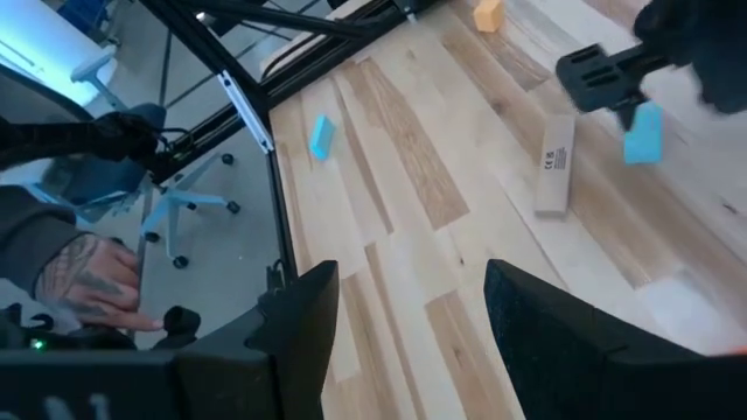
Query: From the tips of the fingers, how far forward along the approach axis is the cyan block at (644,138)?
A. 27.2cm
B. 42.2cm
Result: A.
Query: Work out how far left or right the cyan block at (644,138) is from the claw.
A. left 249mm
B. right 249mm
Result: B.
